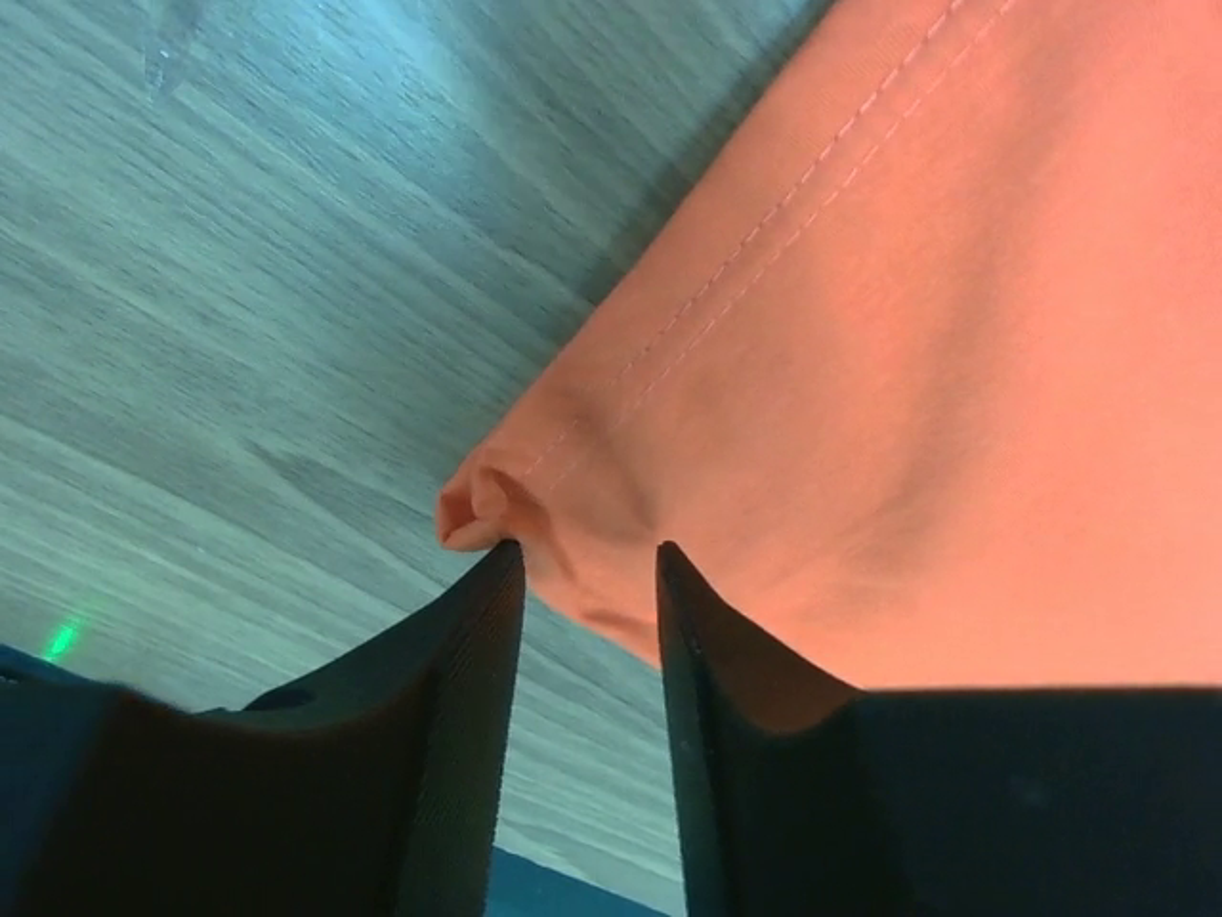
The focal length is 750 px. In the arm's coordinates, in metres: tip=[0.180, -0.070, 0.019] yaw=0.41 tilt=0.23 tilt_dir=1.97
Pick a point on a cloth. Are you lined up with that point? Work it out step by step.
Cloth: pixel (902, 377)
Where the gripper would land: (588, 517)
Error right in the image ≈ 0.059 m
Error up in the image ≈ 0.034 m
Image right, in the arm's axes = (cos(yaw), sin(yaw)) = (cos(0.41), sin(0.41)) = (0.917, 0.399)
Image up, in the arm's axes = (-sin(yaw), cos(yaw)) = (-0.399, 0.917)
Move = error right × image right + error up × image up = 0.059 × (0.917, 0.399) + 0.034 × (-0.399, 0.917) = (0.041, 0.055) m
New position = tip + move = (0.180, -0.070) + (0.041, 0.055) = (0.221, -0.015) m
Length of the move = √(0.041² + 0.055²) = 0.069 m
Lined up (within 0.02 m)? 0.069 ≥ 0.02, so no
